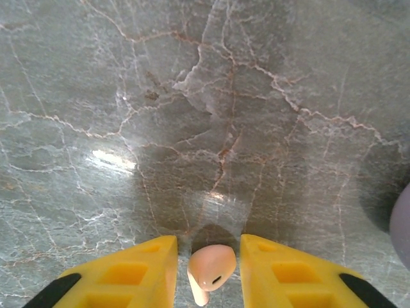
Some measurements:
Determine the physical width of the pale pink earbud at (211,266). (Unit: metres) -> around 0.016 m
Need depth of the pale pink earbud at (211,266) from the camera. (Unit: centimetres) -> around 8.7 cm
